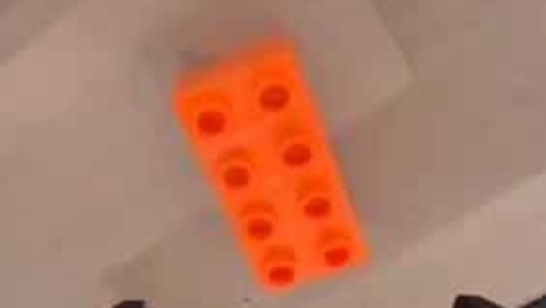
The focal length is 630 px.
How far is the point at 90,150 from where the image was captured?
180mm

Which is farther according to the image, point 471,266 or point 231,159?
point 471,266

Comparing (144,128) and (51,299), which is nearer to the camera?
(144,128)

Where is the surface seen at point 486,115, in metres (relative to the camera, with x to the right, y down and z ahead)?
(0.062, -0.011, 0.188)

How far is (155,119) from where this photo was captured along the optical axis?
17.8 centimetres

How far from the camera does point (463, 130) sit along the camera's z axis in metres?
0.190

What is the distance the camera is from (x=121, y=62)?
0.170m

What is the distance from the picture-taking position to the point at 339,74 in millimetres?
178

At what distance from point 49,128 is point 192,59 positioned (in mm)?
46

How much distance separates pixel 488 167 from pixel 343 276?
57 millimetres

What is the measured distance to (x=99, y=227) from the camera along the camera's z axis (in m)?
0.191

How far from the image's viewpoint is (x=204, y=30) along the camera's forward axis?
0.554ft

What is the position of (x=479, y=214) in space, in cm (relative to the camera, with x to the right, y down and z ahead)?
(6.6, 2.0, 20.4)

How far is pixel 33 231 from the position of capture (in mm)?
189

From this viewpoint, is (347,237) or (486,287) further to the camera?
(486,287)

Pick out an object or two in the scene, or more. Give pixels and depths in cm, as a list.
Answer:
- orange-red block (270, 163): 16.6 cm

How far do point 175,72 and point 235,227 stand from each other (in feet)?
0.150

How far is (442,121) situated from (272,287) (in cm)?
7.0
